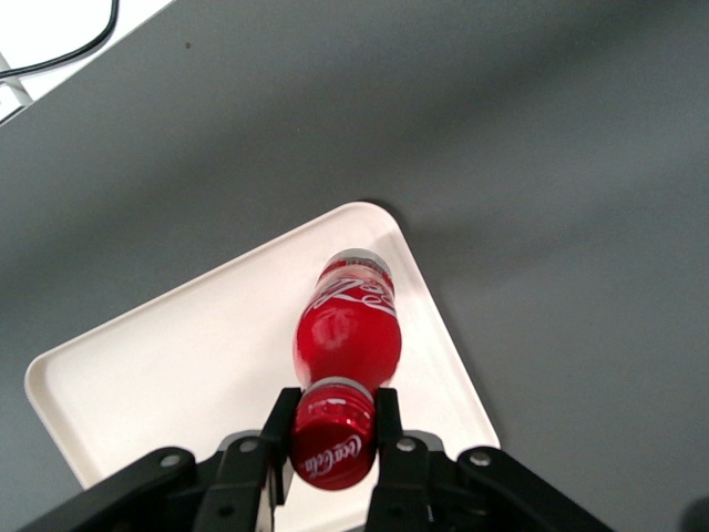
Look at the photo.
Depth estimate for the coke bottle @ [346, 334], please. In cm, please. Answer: About 16.8 cm from the camera.
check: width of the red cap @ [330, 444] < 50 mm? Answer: Yes.
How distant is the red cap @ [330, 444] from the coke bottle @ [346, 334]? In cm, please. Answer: Just about 5.3 cm.
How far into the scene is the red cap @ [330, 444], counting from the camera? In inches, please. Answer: 4.8 in, roughly.
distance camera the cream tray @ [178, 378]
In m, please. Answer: 0.377 m, roughly.
